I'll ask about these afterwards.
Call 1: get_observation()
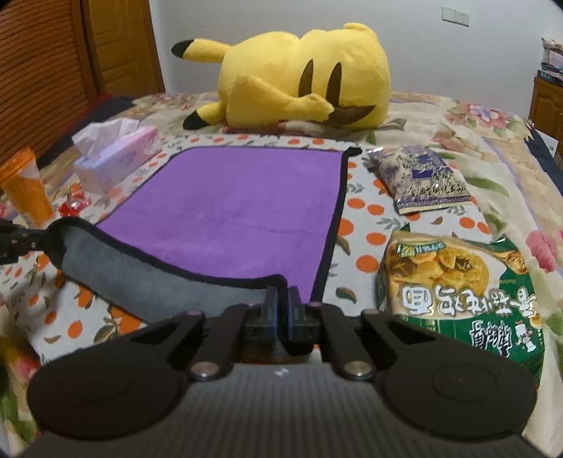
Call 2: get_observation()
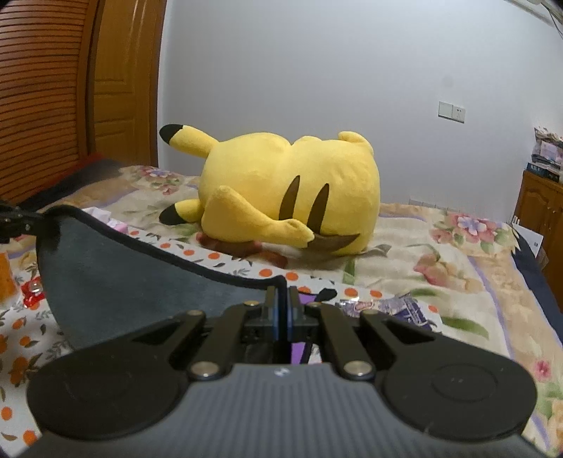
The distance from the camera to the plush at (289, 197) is 488 millimetres.
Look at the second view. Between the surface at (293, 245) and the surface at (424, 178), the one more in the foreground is the surface at (293, 245).
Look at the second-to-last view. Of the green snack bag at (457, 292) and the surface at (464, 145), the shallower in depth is the green snack bag at (457, 292).
